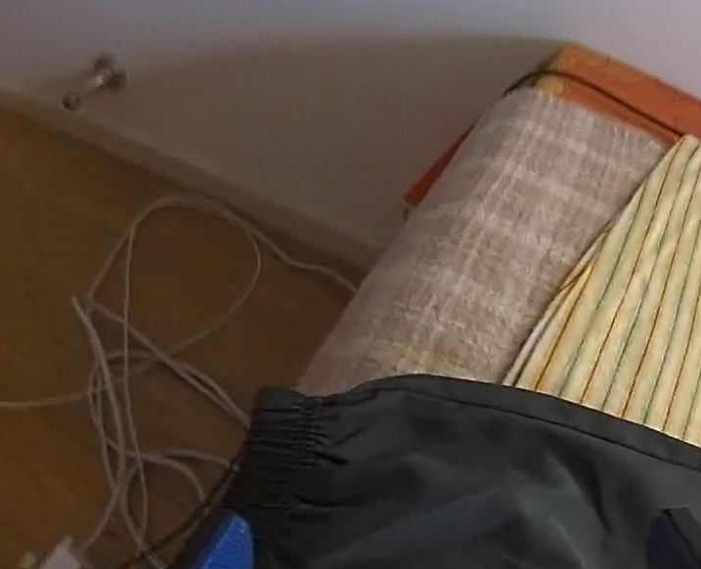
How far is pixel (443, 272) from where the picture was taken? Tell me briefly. Approximately 245 mm.
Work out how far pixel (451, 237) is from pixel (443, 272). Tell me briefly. 20 mm
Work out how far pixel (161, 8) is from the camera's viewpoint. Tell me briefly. 531 mm or so.
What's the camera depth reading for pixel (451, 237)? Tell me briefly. Somewhere near 257 mm.
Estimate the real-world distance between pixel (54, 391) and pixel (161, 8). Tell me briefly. About 381 mm apart.
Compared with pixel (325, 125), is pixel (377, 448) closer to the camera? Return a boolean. true
